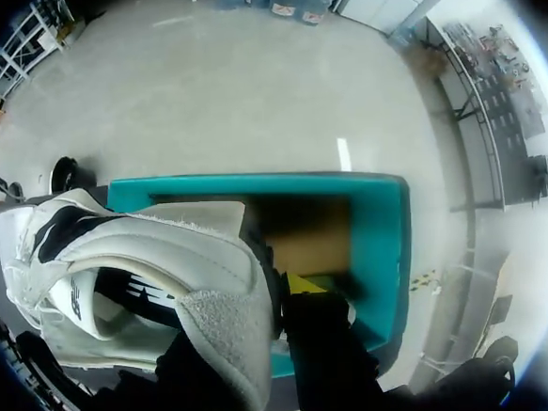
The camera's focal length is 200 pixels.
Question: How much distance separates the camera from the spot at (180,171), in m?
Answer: approximately 0.351 m

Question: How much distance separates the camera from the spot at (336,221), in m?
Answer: approximately 0.399 m

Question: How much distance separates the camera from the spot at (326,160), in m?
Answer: approximately 0.413 m

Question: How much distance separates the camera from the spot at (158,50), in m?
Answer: approximately 0.347 m

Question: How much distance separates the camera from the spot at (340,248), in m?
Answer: approximately 0.397 m

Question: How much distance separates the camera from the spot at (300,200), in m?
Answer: approximately 0.385 m

